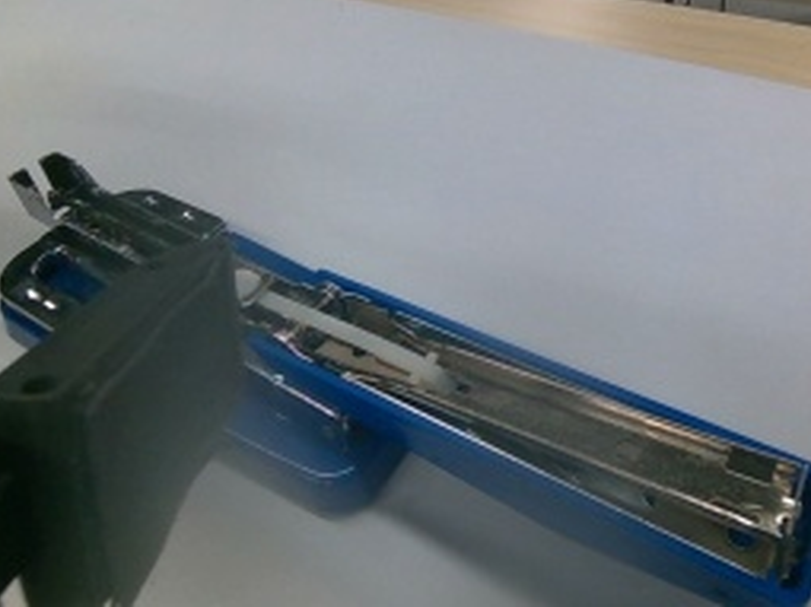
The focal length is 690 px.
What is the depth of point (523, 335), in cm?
18.3
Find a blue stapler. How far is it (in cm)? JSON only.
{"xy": [380, 382], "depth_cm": 13.7}
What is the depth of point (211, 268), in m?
0.080
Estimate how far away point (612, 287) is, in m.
0.193
